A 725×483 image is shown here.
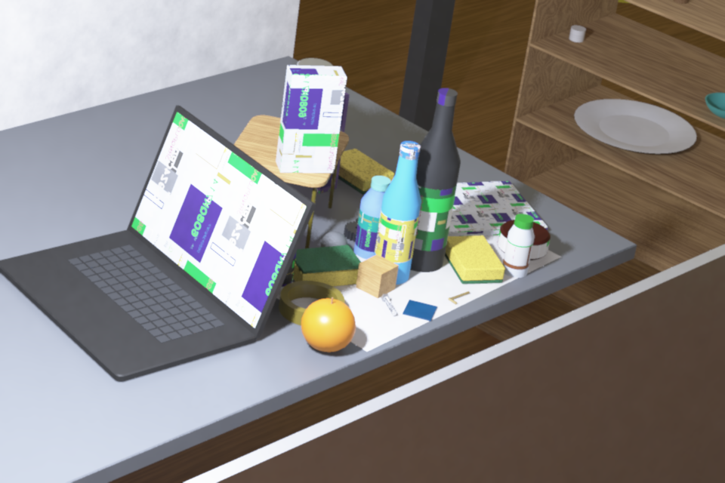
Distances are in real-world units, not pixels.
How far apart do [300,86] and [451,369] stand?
0.712 m

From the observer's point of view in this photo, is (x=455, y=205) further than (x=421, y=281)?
Yes

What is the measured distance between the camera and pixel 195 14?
3.472 m

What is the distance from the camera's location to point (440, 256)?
118.49 inches

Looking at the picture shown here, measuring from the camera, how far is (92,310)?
9.040 ft

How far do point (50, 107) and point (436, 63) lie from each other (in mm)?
1878

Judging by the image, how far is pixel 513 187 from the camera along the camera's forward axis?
3294mm

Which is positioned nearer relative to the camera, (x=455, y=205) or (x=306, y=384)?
(x=306, y=384)

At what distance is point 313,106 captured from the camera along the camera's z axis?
9.539 feet

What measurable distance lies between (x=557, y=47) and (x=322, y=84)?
3.841 feet

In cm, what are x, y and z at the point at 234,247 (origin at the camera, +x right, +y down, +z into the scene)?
(-19.1, 0.8, 280.2)

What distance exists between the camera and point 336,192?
3213 millimetres

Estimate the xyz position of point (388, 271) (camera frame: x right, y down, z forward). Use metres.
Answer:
(0.040, 0.046, 2.908)

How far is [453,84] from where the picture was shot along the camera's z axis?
18.021ft

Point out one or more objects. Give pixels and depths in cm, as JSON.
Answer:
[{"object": "bottle", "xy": [400, 213], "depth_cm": 289.9}, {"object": "sponge", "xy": [360, 170], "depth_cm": 323.8}]

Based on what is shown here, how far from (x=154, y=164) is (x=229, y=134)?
422 millimetres

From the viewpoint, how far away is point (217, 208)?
2.838m
